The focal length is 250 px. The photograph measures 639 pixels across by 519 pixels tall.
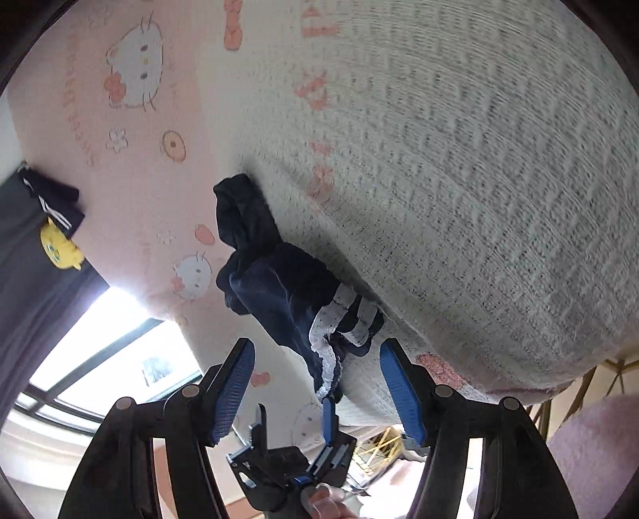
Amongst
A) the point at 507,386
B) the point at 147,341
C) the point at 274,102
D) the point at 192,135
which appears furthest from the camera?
the point at 147,341

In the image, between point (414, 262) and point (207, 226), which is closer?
point (414, 262)

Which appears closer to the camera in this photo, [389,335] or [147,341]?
[389,335]

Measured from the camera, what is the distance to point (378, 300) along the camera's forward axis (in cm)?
12.4

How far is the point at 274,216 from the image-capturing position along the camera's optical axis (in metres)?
0.190

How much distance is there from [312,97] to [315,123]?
0.012 m

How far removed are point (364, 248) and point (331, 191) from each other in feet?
0.101

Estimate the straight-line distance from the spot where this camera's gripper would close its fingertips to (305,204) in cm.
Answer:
7.7

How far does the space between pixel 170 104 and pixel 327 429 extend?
515 millimetres

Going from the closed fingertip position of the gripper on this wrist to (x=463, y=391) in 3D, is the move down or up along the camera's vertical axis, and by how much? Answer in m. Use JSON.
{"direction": "down", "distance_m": 0.023}

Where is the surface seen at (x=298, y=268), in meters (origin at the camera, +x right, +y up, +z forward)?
(-0.011, 0.003, 0.146)

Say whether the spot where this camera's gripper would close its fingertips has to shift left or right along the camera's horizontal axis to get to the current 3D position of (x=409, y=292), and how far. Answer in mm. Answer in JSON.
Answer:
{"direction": "right", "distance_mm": 39}

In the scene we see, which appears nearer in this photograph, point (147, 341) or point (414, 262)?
point (414, 262)

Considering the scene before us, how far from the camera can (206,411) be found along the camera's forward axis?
0.213ft

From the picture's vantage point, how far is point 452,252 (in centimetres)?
7.0

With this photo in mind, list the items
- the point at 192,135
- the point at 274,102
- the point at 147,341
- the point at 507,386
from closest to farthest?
the point at 507,386 → the point at 274,102 → the point at 192,135 → the point at 147,341

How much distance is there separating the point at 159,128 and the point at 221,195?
0.942 ft

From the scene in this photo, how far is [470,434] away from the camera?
2.09 inches

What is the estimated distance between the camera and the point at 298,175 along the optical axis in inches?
4.97

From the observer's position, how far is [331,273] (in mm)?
143

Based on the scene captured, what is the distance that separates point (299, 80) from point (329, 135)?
3.1cm

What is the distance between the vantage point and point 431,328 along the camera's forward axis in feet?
0.321

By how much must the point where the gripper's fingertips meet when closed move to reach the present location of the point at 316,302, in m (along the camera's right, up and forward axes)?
(-0.001, 0.021, 0.003)

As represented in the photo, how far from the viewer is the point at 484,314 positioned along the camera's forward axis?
0.226 feet

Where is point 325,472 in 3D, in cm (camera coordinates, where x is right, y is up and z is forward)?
(1.2, -25.3, 23.3)

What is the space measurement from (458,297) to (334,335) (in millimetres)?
72

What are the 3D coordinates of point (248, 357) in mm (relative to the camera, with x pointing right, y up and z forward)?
(-31, -39, 105)
